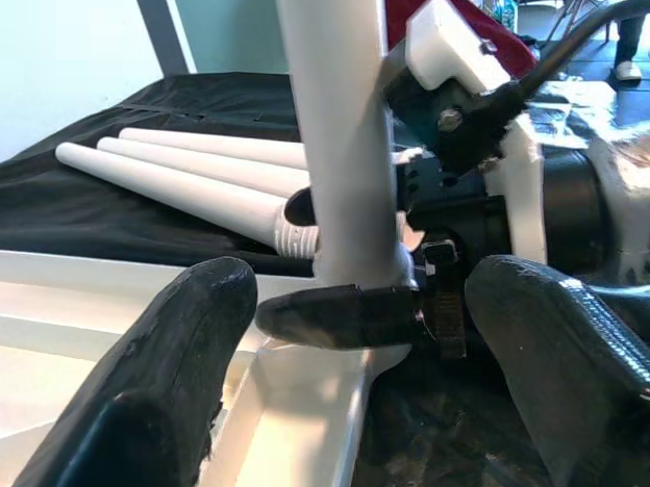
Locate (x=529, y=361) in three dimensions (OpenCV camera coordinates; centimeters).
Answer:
(3.8, 2.2, 7.7)

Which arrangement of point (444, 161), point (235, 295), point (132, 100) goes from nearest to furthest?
point (235, 295)
point (444, 161)
point (132, 100)

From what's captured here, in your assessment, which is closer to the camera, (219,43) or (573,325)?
(573,325)

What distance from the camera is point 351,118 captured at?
0.527 ft

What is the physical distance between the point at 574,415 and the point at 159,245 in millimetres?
294

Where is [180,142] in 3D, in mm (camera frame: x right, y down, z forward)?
(-152, -107, 443)

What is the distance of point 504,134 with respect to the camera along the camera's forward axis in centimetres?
13.7

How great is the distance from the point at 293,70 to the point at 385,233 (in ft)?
0.258

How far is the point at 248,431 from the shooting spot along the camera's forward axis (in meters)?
0.183

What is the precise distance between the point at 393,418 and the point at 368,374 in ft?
0.076

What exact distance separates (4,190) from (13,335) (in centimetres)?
32.2

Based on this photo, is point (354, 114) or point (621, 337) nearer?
point (621, 337)

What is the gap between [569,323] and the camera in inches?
2.60

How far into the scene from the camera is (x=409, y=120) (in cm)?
14.8

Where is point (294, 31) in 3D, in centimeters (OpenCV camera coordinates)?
(-1.1, -7.8, 15.4)

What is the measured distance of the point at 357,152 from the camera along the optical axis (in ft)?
0.550

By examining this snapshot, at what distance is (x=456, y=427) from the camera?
0.188 metres

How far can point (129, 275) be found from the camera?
25.1 centimetres

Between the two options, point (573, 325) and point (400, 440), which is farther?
point (400, 440)

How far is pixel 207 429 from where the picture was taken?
7.5 centimetres

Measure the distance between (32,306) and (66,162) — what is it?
32.2cm

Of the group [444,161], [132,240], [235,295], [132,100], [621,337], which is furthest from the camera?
[132,100]

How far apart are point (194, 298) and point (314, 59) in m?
0.112
